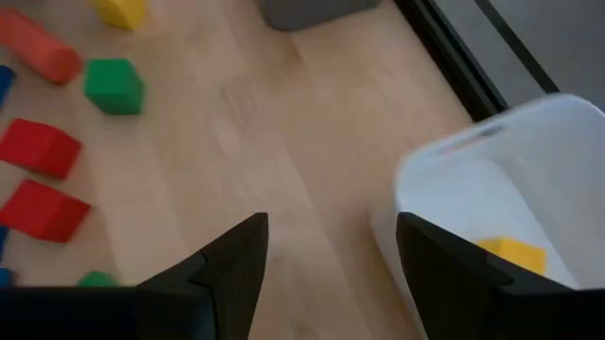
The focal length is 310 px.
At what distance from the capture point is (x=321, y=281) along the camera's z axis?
21.3cm

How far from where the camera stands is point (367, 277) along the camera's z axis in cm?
21.6

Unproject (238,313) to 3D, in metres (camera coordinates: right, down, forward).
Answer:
(-0.016, 0.034, 0.073)

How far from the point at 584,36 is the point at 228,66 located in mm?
1872

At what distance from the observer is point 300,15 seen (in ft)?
0.863

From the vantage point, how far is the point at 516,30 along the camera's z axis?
1.397 metres

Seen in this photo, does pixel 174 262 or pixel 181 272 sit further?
pixel 174 262

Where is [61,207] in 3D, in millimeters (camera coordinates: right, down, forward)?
(-152, 23, 190)

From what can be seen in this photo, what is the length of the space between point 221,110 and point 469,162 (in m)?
0.204

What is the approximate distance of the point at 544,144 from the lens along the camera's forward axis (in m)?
0.200

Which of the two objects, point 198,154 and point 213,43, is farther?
point 213,43

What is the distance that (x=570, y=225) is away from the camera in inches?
8.40

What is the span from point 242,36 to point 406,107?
158 millimetres

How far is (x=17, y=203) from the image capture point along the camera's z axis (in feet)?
0.613

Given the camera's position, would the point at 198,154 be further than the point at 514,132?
Yes

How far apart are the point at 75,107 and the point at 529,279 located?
0.980 feet

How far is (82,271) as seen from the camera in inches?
8.00

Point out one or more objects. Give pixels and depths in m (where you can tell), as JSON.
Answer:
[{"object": "yellow block", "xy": [512, 255]}, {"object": "white bin", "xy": [558, 161], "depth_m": 0.199}]
